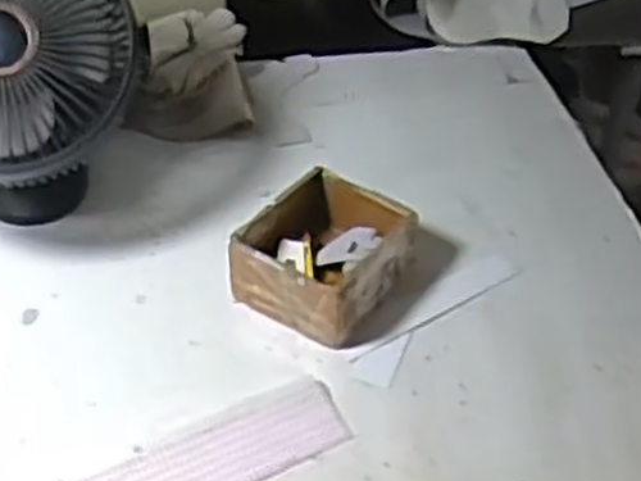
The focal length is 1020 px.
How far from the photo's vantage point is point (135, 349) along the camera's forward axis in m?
0.78

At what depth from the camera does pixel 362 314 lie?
0.81 m

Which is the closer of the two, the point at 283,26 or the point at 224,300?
the point at 224,300

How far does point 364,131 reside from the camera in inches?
39.85

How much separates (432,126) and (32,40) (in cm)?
43.0

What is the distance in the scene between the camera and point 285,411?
0.73m

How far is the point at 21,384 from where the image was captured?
2.449 feet

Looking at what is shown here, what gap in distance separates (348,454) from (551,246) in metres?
0.30

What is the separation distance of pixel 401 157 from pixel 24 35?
0.39 meters

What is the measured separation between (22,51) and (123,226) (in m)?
0.20

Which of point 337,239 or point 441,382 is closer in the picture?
point 441,382

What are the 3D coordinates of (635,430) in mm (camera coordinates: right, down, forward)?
(239, 144, 766)

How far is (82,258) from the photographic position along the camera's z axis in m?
0.86

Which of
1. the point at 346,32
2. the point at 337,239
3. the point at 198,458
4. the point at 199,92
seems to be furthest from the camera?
the point at 346,32

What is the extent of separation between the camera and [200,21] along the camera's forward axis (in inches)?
39.80

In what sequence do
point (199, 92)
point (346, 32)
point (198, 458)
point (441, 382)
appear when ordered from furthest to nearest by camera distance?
point (346, 32) > point (199, 92) > point (441, 382) > point (198, 458)

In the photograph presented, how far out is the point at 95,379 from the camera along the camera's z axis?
0.75 metres

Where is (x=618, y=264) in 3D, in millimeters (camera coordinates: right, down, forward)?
(264, 22, 897)

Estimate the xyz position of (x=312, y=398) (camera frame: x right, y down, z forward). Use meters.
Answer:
(-0.006, 0.117, 0.749)

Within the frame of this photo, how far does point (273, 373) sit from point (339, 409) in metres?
0.06

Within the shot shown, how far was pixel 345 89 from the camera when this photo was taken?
1055mm

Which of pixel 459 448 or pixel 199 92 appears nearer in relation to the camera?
pixel 459 448

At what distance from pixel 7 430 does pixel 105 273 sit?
17.9 cm
